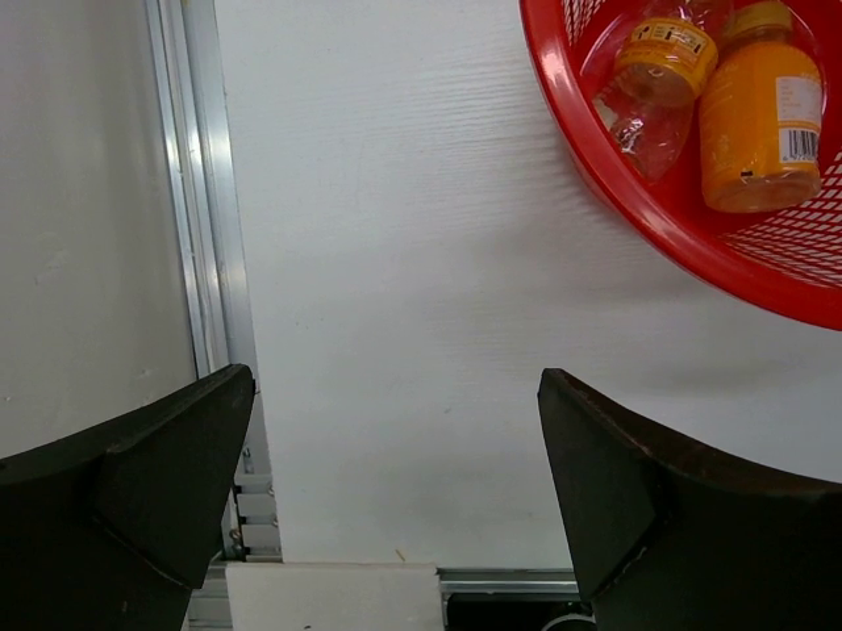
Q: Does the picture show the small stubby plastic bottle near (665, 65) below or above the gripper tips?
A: above
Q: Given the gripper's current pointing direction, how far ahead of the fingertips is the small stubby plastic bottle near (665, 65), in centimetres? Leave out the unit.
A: 22.4
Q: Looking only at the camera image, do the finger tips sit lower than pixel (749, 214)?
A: yes
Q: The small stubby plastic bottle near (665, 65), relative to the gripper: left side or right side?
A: right
